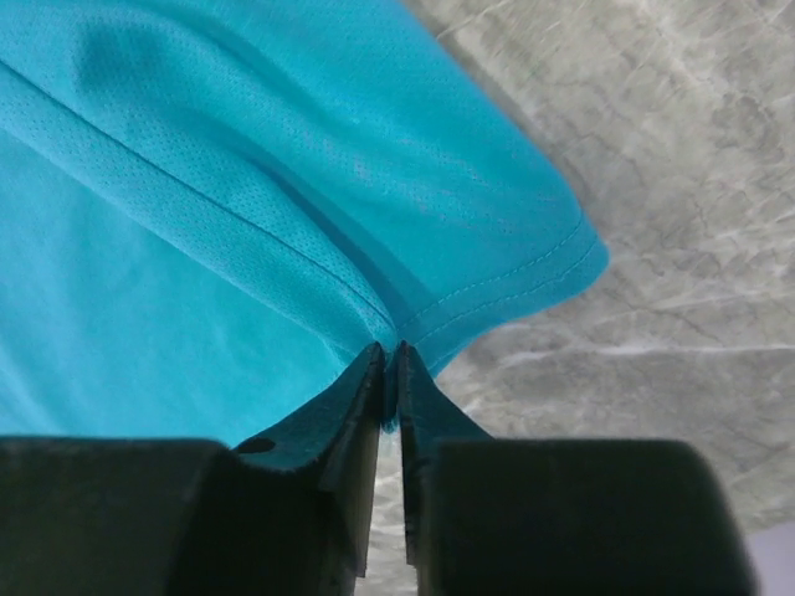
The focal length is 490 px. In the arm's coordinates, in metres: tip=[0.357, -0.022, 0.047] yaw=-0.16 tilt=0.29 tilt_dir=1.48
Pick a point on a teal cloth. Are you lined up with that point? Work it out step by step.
Teal cloth: pixel (252, 189)
Spot straight below the gripper: (392, 329)
Error right in the picture ≈ -0.042 m
Error up in the picture ≈ 0.043 m
Picture right, in the arm's axes = (cos(yaw), sin(yaw)) = (cos(-0.16), sin(-0.16)) = (0.987, -0.159)
Picture up, in the arm's axes = (-sin(yaw), cos(yaw)) = (0.159, 0.987)
Move = error right × picture right + error up × picture up = -0.042 × (0.987, -0.159) + 0.043 × (0.159, 0.987) = (-0.035, 0.049) m
Target = tip + move = (0.357, -0.022) + (-0.035, 0.049) = (0.322, 0.027) m
Length of the move = √((-0.035)² + 0.049²) = 0.060 m
Lined up (within 0.02 m)? 0.060 ≥ 0.02, so no
